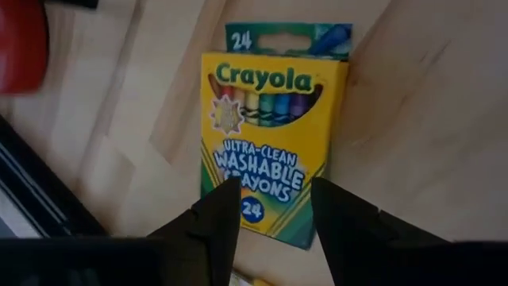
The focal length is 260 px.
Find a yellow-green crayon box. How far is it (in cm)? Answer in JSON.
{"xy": [269, 134], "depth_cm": 12.9}
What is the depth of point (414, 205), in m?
0.13
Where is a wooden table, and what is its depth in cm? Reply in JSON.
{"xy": [413, 119], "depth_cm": 12.4}
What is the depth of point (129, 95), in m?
0.21
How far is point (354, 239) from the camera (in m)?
0.07
